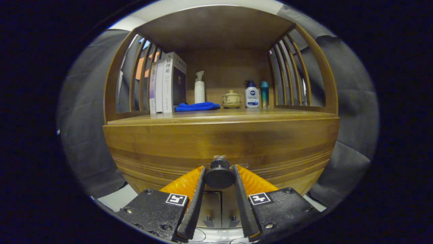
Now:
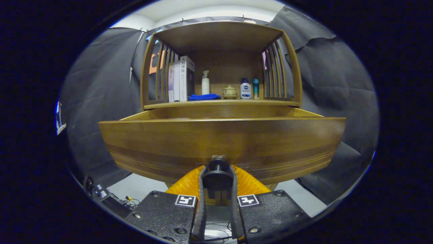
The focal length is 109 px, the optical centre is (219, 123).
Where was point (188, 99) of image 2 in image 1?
[175, 110]
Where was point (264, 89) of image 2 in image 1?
[274, 95]
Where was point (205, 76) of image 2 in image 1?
[198, 79]
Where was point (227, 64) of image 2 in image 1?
[227, 64]
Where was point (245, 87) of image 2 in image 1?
[252, 93]
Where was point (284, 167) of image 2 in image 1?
moved
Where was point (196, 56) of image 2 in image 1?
[188, 54]
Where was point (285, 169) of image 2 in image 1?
moved
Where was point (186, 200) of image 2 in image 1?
on the gripper
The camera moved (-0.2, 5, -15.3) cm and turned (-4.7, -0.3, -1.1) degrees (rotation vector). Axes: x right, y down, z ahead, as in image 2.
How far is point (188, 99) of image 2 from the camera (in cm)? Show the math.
Same point in image 1: (175, 110)
Lens distortion: too large to triangulate
Depth ≈ 51.4 cm
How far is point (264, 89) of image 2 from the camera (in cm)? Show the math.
Same point in image 1: (274, 95)
Lens distortion: too large to triangulate
Depth ≈ 59.4 cm
